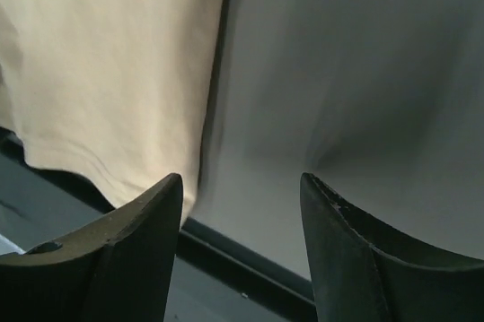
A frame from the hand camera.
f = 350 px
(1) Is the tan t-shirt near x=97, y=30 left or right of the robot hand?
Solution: left
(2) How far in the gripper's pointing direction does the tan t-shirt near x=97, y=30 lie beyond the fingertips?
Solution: 68 millimeters
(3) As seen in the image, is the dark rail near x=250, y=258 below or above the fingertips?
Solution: below
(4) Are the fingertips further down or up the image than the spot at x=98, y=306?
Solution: up
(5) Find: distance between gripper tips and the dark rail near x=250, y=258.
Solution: 78 millimeters
